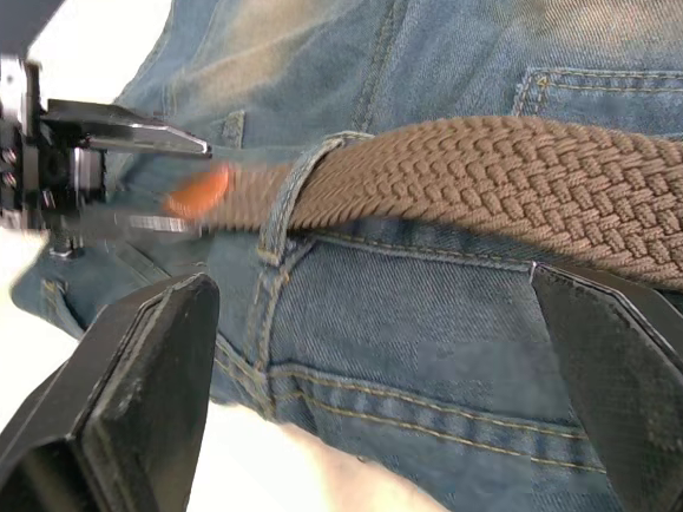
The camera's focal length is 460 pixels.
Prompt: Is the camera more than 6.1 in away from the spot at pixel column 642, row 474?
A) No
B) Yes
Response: A

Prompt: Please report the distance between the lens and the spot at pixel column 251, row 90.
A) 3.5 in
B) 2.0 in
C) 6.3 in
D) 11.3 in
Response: D

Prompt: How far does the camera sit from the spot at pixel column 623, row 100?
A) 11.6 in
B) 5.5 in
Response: B

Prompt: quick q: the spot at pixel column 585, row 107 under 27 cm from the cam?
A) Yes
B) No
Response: A

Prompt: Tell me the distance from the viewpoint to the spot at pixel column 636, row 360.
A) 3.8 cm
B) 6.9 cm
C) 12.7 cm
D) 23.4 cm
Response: B

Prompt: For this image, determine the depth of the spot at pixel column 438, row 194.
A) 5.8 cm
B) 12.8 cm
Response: B

